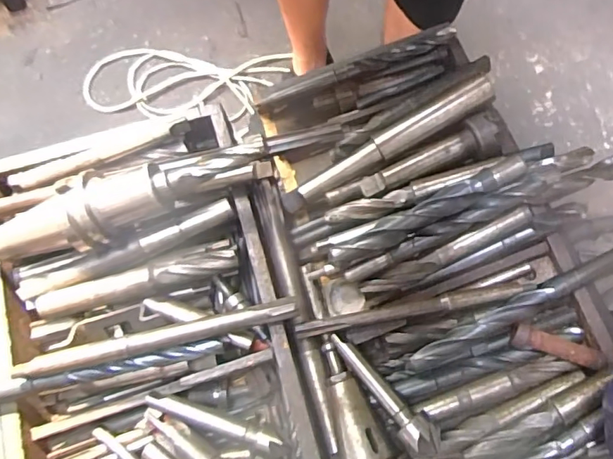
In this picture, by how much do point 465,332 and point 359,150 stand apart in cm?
18.3

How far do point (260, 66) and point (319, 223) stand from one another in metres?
0.639

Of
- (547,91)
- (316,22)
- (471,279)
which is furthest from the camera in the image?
(547,91)

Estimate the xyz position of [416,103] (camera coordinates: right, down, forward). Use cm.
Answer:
(10.3, -11.7, 46.0)

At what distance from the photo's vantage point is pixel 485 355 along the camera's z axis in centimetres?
42.6

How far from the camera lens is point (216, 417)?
41.7cm

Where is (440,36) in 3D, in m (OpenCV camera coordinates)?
(0.134, -0.192, 0.488)

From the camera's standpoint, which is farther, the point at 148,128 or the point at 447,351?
the point at 148,128

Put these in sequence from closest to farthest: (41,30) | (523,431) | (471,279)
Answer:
(523,431) → (471,279) → (41,30)

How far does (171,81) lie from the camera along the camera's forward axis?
101.6 cm

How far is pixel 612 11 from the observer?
37.97 inches

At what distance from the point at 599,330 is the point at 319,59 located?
669 mm

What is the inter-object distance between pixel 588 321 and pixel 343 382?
214mm

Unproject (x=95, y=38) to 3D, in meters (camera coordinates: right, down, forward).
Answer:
(-0.405, -0.377, 1.054)

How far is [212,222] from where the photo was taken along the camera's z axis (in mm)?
452

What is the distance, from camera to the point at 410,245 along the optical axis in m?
0.419

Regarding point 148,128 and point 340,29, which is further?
point 340,29

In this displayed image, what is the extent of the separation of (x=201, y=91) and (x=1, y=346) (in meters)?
0.675

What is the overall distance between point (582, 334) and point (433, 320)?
0.430 feet

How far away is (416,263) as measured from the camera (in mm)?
424

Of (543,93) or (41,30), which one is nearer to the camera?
(543,93)

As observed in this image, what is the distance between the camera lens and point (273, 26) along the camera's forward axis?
1.068 meters

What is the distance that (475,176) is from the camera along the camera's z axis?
0.409 m
